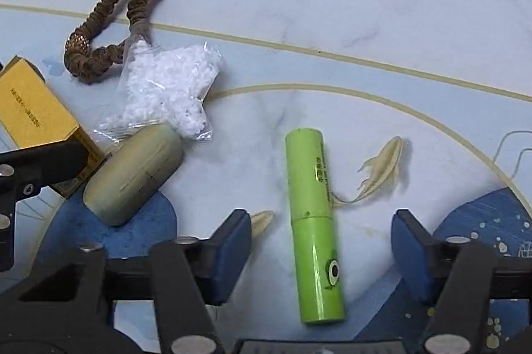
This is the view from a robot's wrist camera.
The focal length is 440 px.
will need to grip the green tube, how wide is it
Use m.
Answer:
0.016 metres
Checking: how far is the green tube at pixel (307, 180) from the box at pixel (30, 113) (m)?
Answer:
0.133 metres
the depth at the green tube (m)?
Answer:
0.173 metres
